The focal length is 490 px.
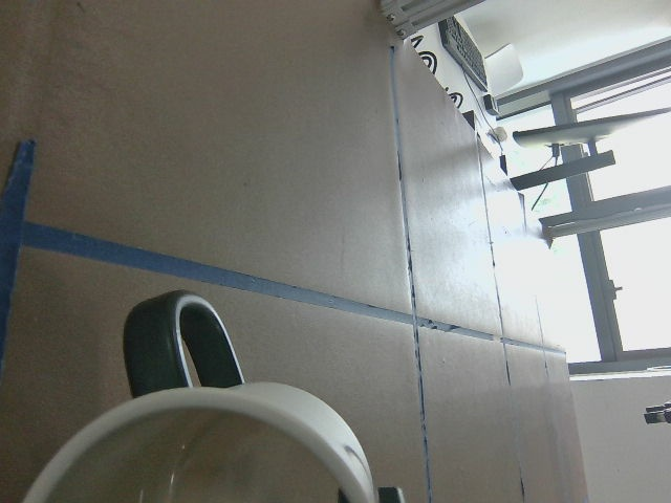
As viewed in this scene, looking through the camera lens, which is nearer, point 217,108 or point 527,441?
point 217,108

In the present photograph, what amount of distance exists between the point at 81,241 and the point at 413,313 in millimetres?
371

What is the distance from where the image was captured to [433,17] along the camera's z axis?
60.5 cm

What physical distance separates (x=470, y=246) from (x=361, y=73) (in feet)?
1.16

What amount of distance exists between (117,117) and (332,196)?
203 mm

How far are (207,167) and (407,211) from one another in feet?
1.02

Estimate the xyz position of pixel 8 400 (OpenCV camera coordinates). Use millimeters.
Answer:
(-120, 54, 178)

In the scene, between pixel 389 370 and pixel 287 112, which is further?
pixel 389 370

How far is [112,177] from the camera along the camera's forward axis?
9.21 inches

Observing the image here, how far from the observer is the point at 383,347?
0.45 m

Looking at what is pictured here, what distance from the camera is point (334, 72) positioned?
1.514 feet

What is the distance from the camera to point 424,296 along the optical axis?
0.55 metres

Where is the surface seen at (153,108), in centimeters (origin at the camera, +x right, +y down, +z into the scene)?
(-9.8, -7.9, 26.3)

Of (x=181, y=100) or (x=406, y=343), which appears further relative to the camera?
(x=406, y=343)

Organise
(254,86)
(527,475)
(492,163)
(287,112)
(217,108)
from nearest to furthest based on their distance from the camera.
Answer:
(217,108) < (254,86) < (287,112) < (527,475) < (492,163)

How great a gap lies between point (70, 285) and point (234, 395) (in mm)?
124

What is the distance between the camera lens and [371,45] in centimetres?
55.6

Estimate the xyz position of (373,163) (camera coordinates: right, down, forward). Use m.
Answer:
(0.039, -0.092, 0.500)

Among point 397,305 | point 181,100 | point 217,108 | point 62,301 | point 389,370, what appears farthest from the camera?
point 397,305

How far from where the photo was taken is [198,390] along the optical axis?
123 millimetres

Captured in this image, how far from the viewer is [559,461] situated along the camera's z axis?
3.496 ft

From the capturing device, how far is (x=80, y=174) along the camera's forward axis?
22.0cm

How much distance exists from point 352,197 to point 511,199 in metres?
0.80
